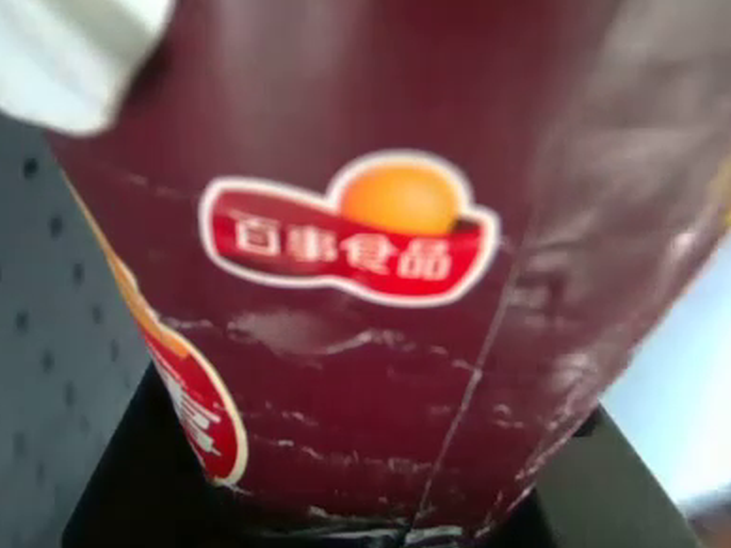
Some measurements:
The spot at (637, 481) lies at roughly 75 mm from the camera.
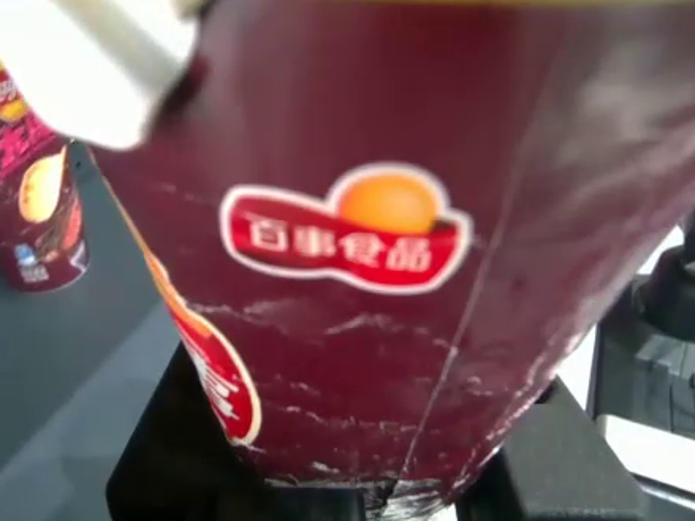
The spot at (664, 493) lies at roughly 414 mm from the camera.
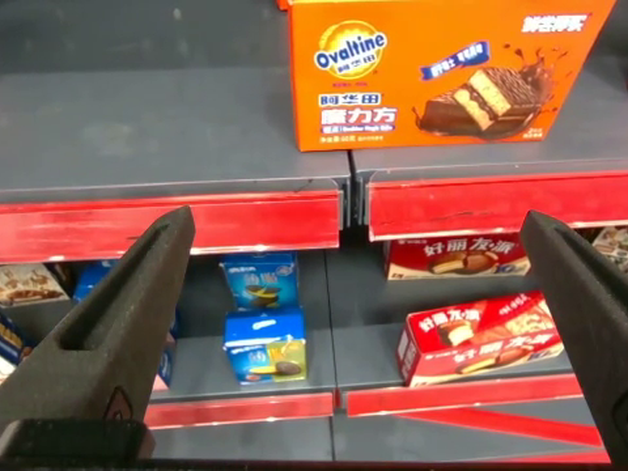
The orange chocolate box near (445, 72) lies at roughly 260 mm from the camera.
